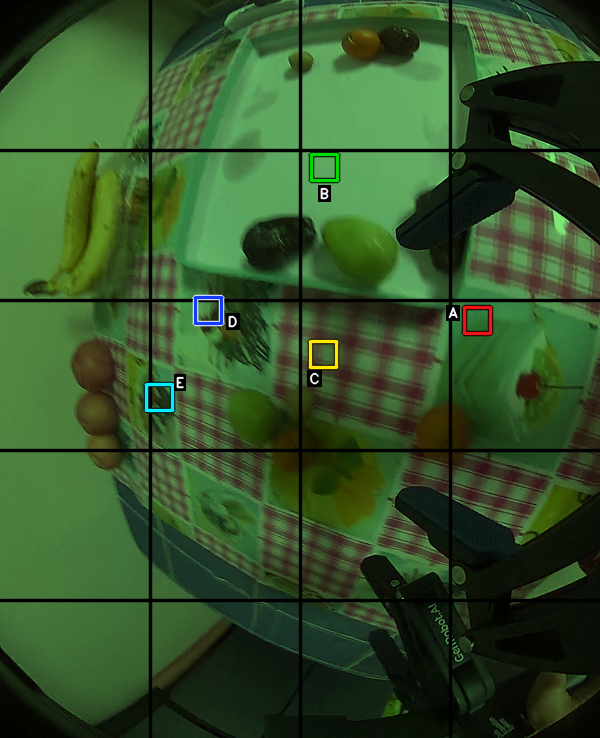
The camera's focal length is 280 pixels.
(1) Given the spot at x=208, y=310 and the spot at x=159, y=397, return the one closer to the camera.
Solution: The spot at x=208, y=310
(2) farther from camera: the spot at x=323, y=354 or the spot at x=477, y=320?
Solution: The spot at x=323, y=354
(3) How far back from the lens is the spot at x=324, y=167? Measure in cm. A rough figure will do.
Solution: 18 cm
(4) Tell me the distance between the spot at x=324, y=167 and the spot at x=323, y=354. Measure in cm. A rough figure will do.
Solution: 15 cm
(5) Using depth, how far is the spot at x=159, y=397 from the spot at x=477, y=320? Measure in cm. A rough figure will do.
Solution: 33 cm
